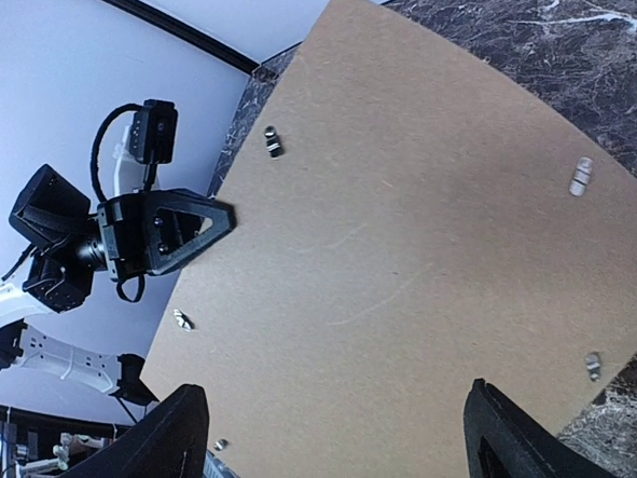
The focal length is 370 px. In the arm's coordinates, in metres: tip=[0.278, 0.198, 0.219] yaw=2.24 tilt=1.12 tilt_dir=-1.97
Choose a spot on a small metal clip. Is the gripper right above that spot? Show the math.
Small metal clip: pixel (274, 146)
Going straight down, the gripper lands at: (518, 384)
Error right in the picture ≈ -0.090 m
Error up in the picture ≈ 0.157 m
Picture right, in the arm's axes = (cos(yaw), sin(yaw)) = (cos(2.24), sin(2.24)) = (-0.620, 0.784)
Picture up, in the arm's axes = (-sin(yaw), cos(yaw)) = (-0.784, -0.620)
Move = error right × picture right + error up × picture up = -0.090 × (-0.620, 0.784) + 0.157 × (-0.784, -0.620) = (-0.067, -0.168) m
Target = tip + move = (0.278, 0.198) + (-0.067, -0.168) = (0.211, 0.030) m
Length of the move = √((-0.067)² + (-0.168)²) = 0.181 m
Lined up (within 0.02 m)? 0.181 ≥ 0.02, so no
